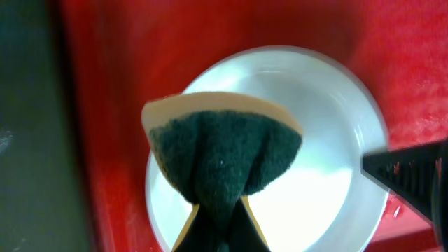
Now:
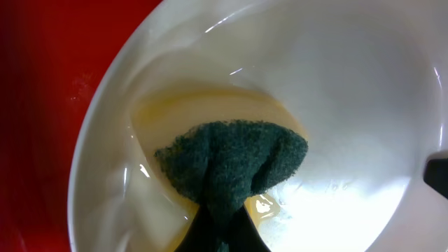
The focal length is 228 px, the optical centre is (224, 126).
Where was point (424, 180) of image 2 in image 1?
[363, 172]
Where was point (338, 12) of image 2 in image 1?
[286, 72]
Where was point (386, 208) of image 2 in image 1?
[341, 191]
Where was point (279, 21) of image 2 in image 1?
[253, 79]
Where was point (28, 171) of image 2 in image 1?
[132, 154]
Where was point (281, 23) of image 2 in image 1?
[254, 79]
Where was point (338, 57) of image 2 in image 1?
[289, 95]
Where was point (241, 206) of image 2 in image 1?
on the gripper
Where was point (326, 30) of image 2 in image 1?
[280, 81]
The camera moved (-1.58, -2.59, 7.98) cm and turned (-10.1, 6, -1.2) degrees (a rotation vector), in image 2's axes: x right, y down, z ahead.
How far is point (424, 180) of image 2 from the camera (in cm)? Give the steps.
In image 1: (363, 172)
Lens distortion: small
Corrected for the turn = (363, 172) rotated by (10.1, -6, 1.2) degrees = (329, 132)
Disparity in x = 329 − 424 = -95 px
Pixels from centre = 329 − 224 = 105 px
Depth = (focal length × move right − pixels from centre × move ahead) ÷ disparity = (228 × (-1.58) − 105 × 7.98) ÷ (-95) = (-360.24 − 837.9) ÷ (-95) = -1198.14 ÷ (-95) = 12.6 cm
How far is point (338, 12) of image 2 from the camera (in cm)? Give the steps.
In image 1: (286, 72)
Lens distortion: small
Corrected for the turn = (286, 72) rotated by (10.1, -6, 1.2) degrees = (265, 30)
Disparity in x = 265 − 338 = -73 px
Pixels from centre = 265 − 224 = 41 px
Depth = (focal length × move right − pixels from centre × move ahead) ÷ disparity = (228 × (-1.58) − 41 × 7.98) ÷ (-73) = (-360.24 − 327.18) ÷ (-73) = -687.42 ÷ (-73) = 9.4 cm
